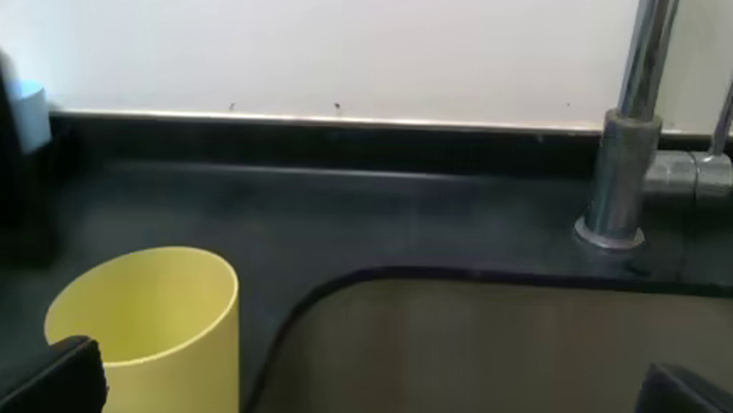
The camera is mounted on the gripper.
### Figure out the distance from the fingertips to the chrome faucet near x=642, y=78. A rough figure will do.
Approximately 331 mm.

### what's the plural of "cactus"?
The plural of "cactus" is "cacti" or "cactuses".

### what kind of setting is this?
A dark countertop with a sink

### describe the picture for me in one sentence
A yellow, open-topped cylindrical container is at the lower left by a sink set in a dark counter, with a metal faucet at the right, a white wall behind, and black gripper fingers at the bottom edges.

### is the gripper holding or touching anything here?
Doesn't look like it's holding anything

